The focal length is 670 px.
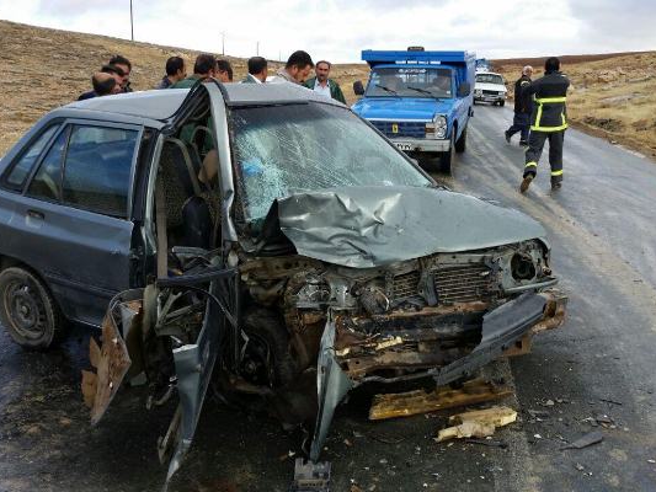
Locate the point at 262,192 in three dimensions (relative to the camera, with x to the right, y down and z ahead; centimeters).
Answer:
(-37, -31, 385)

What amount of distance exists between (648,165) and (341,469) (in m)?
11.4

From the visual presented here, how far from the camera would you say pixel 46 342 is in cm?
468

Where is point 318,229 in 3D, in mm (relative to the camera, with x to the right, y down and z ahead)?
(-50, -87, 3500)

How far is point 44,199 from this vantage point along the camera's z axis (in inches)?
175

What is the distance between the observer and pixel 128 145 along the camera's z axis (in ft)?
13.6

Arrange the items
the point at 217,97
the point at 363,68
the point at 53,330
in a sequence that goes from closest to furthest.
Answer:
the point at 217,97 → the point at 53,330 → the point at 363,68

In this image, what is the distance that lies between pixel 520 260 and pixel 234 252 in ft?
5.47

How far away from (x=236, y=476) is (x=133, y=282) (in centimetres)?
131

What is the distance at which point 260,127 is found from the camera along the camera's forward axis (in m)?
4.15

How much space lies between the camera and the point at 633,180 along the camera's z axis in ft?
35.2

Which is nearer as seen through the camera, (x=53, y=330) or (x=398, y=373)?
(x=398, y=373)

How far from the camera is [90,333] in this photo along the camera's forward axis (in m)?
5.02

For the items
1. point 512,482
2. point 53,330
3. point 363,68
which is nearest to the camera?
point 512,482

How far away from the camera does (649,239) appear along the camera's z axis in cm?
715

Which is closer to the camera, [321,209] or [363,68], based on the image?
[321,209]

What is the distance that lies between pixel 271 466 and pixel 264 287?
0.91 m

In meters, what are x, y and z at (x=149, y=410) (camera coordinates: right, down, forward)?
(-1.04, 0.96, 3.96)

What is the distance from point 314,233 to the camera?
11.4 feet

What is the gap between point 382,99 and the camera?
1172 centimetres

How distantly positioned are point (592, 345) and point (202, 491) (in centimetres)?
285

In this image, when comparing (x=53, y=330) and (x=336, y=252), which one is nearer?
(x=336, y=252)

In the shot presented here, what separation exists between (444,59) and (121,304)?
33.6ft
